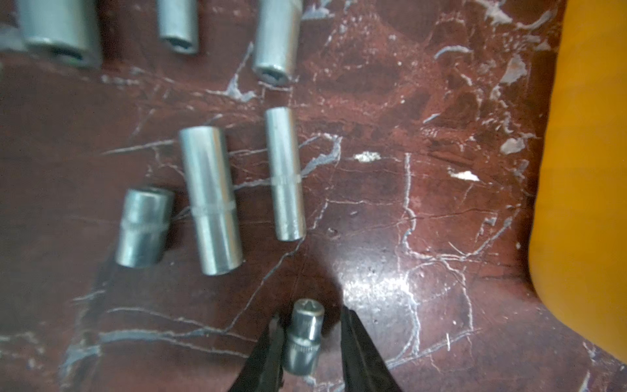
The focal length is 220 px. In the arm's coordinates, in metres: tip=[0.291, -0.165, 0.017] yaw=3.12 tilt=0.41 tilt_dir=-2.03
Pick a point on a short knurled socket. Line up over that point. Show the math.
Short knurled socket: pixel (304, 339)
Spot straight below the gripper: (313, 319)
Error right in the picture ≈ -0.005 m
Error up in the picture ≈ -0.004 m
Picture right, in the arm's axes = (cos(yaw), sin(yaw)) = (cos(3.12), sin(3.12)) = (-1.000, 0.022)
Picture up, in the arm's axes = (-sin(yaw), cos(yaw)) = (-0.022, -1.000)
Move = error right × picture right + error up × picture up = -0.005 × (-1.000, 0.022) + (-0.004) × (-0.022, -1.000) = (0.005, 0.004) m
New position = tip + move = (0.291, -0.165) + (0.005, 0.004) = (0.296, -0.161) m
Length of the move = √(0.005² + 0.004²) = 0.006 m
Lined up already (within 0.02 m)? 0.006 < 0.02, so yes
